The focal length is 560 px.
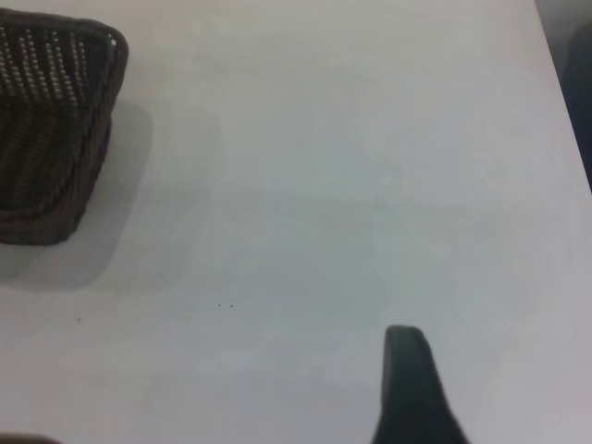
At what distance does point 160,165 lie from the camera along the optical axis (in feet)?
1.728

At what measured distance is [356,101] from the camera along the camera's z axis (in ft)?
1.906

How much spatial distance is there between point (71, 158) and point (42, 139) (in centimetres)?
14.1

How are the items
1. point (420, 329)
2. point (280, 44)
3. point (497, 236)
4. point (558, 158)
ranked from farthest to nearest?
point (280, 44)
point (558, 158)
point (497, 236)
point (420, 329)

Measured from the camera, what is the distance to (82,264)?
470mm

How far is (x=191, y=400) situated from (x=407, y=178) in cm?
27.8

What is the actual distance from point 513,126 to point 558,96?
7.1cm

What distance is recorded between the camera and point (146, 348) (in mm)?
436

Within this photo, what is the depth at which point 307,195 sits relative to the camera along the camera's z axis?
518 mm

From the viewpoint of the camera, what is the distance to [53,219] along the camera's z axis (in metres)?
0.386

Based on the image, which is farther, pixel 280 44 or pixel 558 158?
pixel 280 44

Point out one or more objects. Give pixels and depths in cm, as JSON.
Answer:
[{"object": "basket", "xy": [51, 166], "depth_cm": 50.6}]

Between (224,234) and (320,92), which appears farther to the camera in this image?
(320,92)

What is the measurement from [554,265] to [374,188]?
0.557 feet

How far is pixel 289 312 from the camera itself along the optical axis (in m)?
0.458

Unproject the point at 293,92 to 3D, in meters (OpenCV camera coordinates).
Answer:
(0.003, -0.140, 0.583)

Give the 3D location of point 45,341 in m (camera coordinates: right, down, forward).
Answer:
(-0.188, 0.088, 0.436)

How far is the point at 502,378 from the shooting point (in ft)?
1.440
